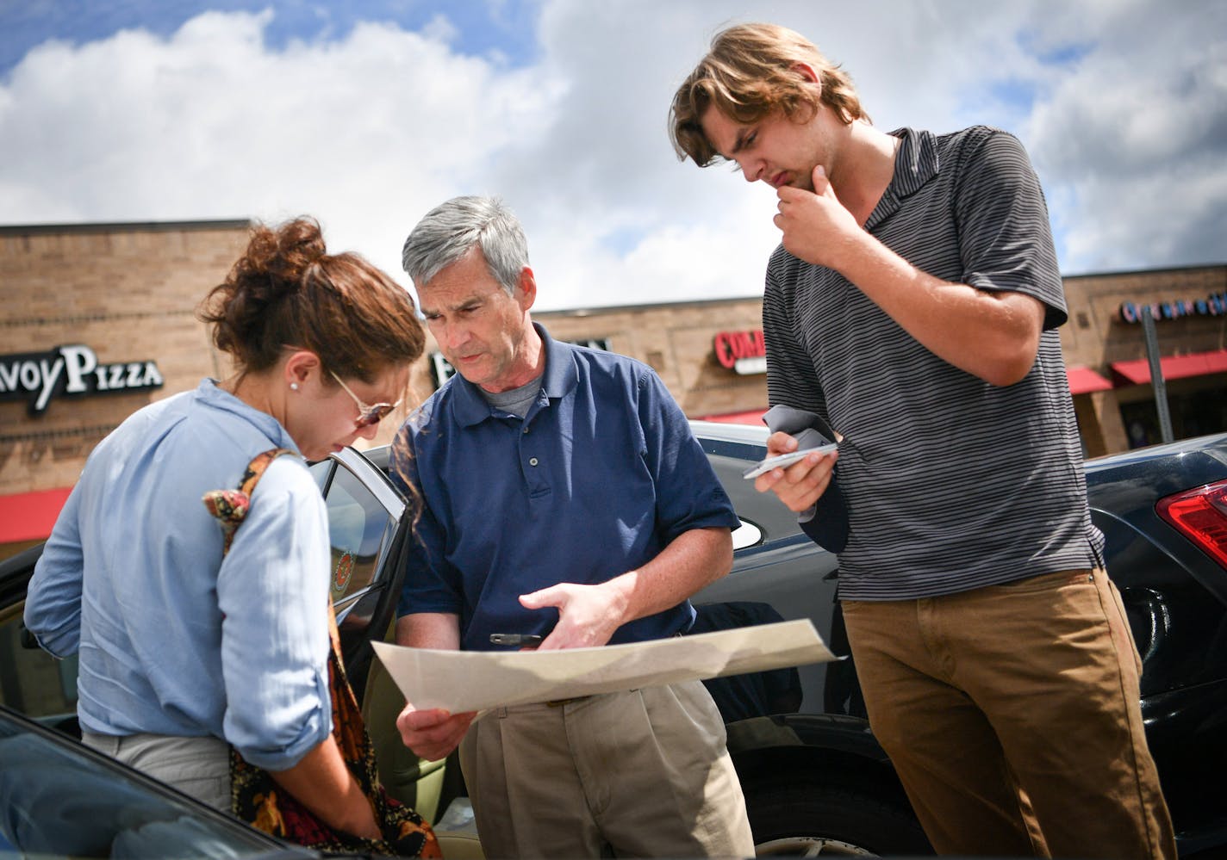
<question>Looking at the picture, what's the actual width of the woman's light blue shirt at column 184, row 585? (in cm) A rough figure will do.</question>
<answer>~42 cm</answer>
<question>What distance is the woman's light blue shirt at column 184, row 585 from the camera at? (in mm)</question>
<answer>~1526 mm</answer>
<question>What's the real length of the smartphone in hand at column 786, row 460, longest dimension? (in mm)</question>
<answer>~144 mm</answer>
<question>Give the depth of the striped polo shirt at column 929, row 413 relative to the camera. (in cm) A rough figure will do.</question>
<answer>~196 cm</answer>
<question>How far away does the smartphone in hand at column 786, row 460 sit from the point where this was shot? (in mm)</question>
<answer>~1920 mm</answer>
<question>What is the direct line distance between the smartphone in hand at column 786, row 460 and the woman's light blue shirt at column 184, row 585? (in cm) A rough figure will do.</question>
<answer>~85 cm</answer>
